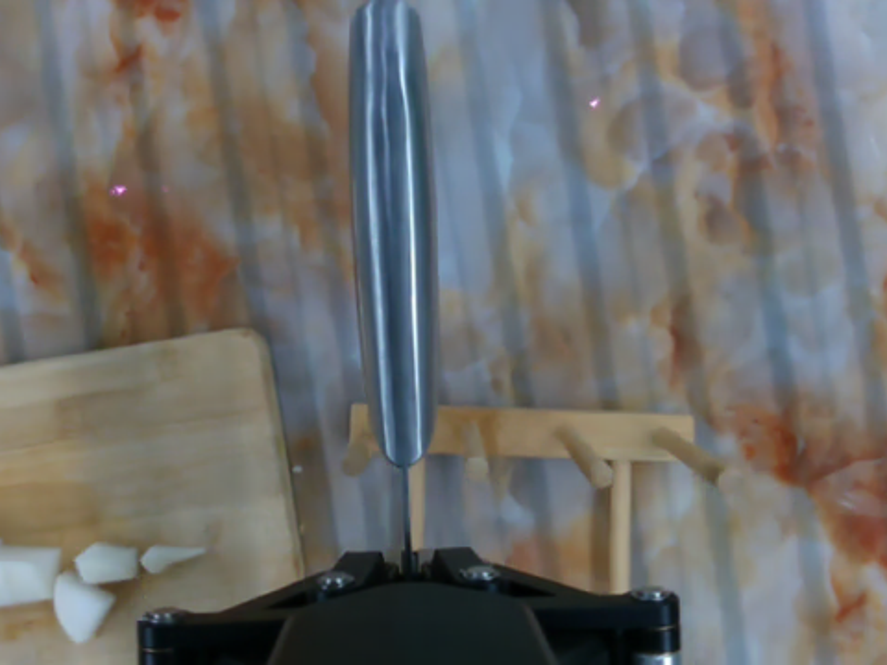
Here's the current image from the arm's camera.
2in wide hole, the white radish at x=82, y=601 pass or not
Yes.
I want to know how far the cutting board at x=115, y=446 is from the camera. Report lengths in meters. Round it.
It's about 0.39m away.
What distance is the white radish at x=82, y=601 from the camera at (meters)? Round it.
Close to 0.38m.
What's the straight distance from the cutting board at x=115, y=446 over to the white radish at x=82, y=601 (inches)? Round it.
Best guess: 3in.
